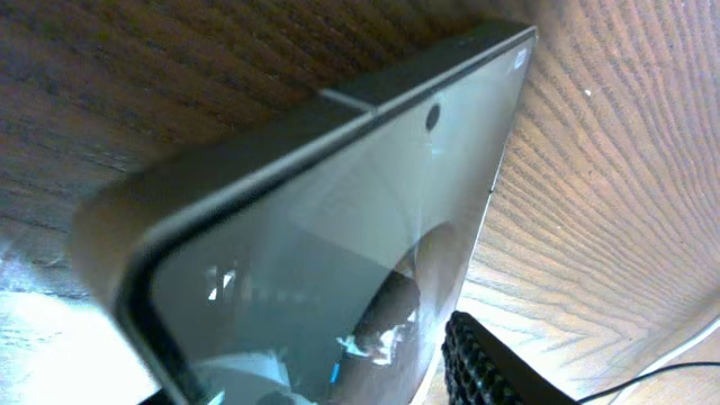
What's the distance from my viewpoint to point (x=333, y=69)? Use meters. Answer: 0.063
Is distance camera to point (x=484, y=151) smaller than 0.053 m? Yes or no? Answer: No
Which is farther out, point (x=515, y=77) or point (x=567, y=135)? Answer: point (x=567, y=135)
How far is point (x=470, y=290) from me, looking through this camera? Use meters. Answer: 0.137
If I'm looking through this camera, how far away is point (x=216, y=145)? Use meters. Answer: 0.061
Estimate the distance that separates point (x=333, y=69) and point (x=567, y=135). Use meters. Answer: 0.077
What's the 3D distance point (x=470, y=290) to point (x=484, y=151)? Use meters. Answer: 0.068
